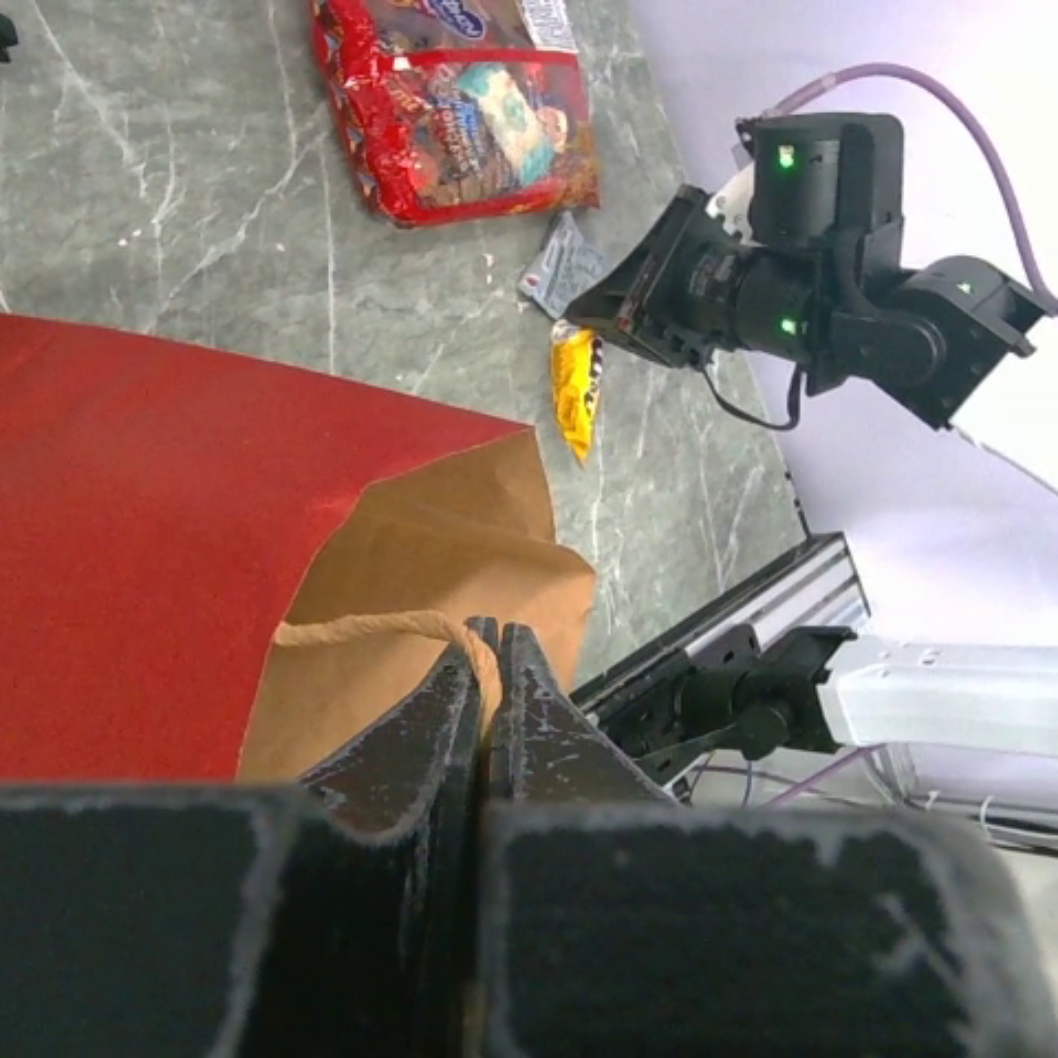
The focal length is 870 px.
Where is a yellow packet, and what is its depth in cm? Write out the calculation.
Pixel: (576, 351)
Edges: (576, 327), (576, 457)
Apparent size = 457 - 327 = 130 px
Actual size ≈ 9.5 cm
Distance = focal length × actual size / apparent size = 870 × 9.5 / 130 = 63.6 cm
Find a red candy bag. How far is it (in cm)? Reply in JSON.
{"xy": [459, 100], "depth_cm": 56.0}
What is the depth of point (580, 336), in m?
0.61
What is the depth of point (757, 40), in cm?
76.8
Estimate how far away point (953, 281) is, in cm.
41.8
